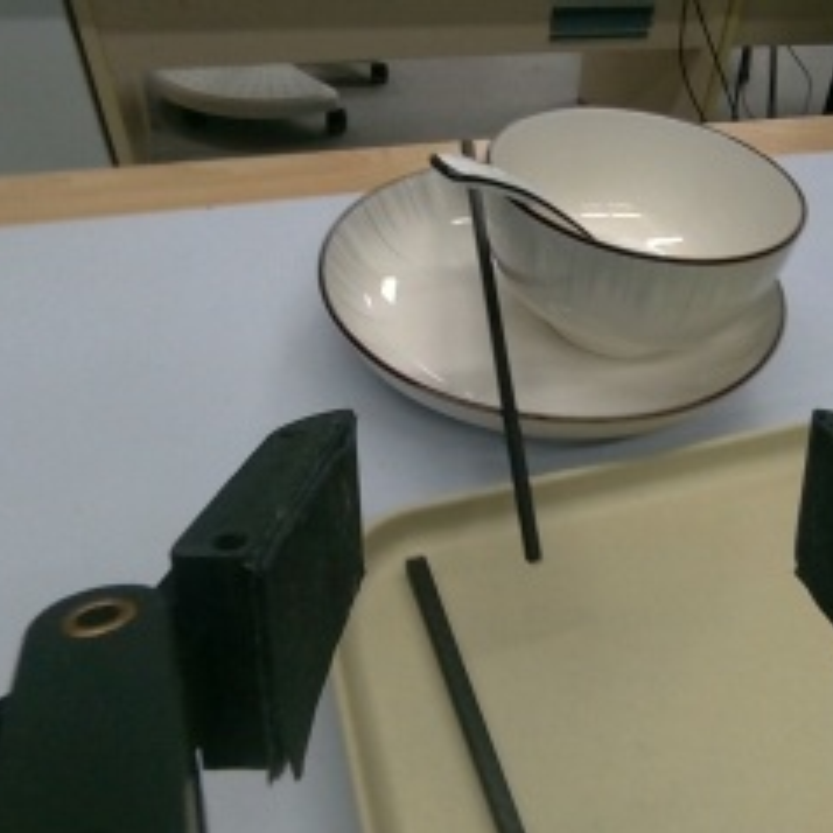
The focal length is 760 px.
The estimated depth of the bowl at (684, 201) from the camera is 31cm.
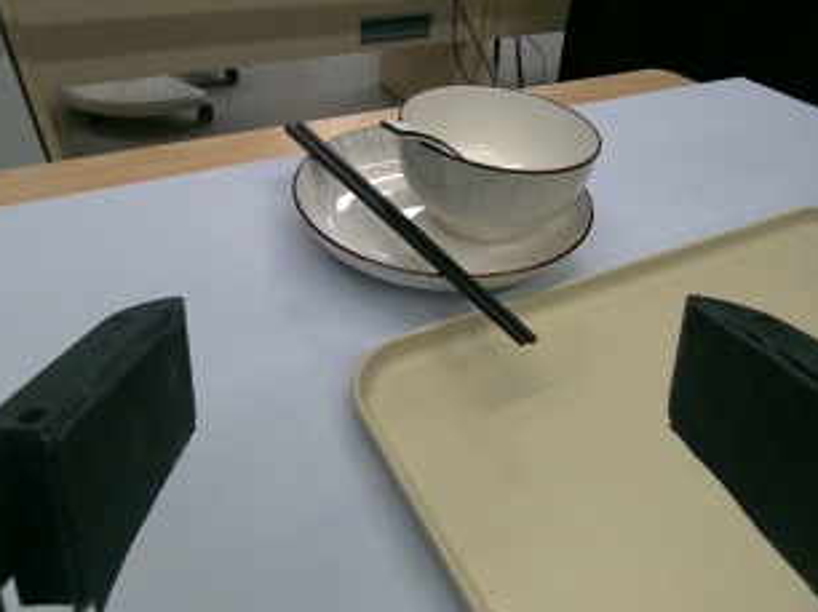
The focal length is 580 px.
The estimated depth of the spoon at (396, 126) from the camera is 28cm.
